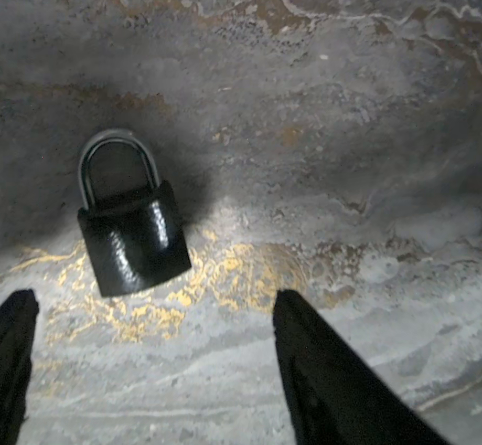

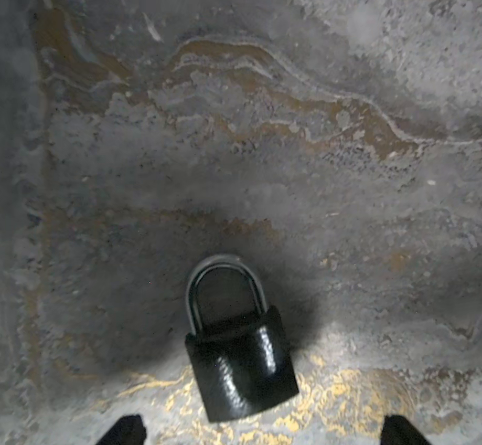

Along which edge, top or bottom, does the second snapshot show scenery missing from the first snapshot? Top.
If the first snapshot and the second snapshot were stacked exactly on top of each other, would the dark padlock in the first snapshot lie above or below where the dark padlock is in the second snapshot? Above.
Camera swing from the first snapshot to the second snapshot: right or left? Left.
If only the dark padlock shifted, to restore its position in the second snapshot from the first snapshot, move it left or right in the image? Right.
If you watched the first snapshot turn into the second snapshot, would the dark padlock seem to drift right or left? Right.
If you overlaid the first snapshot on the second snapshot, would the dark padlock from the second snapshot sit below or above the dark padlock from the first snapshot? Below.
